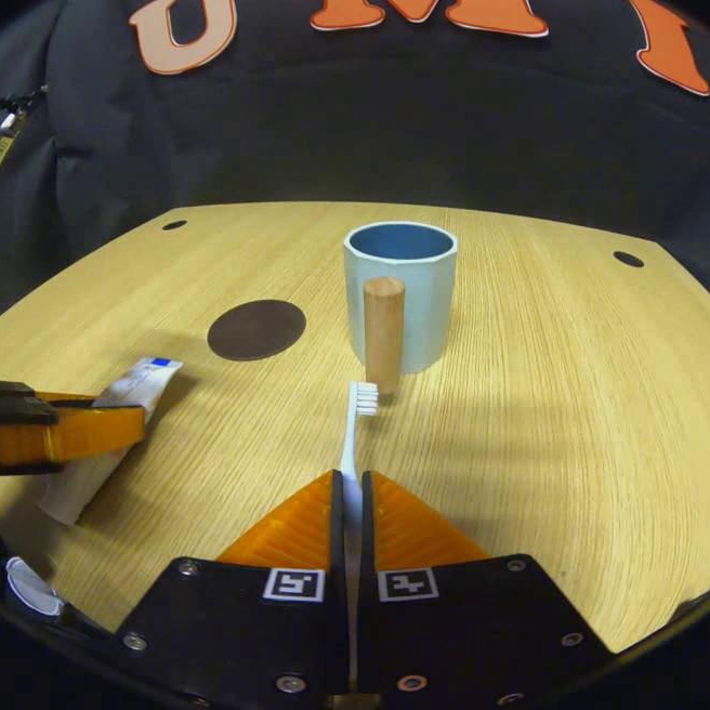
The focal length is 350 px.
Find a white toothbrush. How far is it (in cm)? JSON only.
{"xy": [360, 389], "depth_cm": 18.4}
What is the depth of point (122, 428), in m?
0.180
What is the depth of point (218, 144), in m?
0.566
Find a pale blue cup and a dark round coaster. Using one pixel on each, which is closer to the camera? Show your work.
Pale blue cup: at (394, 248), depth ≈ 25.3 cm
Dark round coaster: at (260, 327), depth ≈ 31.2 cm
Compare the depths: 25.3 < 31.2
Closer: pale blue cup
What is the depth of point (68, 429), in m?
0.138
